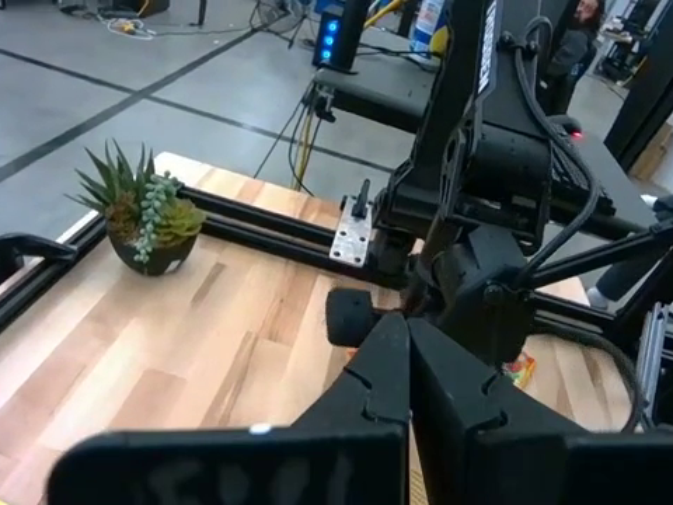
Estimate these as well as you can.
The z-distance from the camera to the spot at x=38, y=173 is 209.0cm.
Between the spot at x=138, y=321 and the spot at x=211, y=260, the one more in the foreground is the spot at x=138, y=321.
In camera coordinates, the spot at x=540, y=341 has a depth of 62.7cm.
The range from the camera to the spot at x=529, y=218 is 33.0cm.
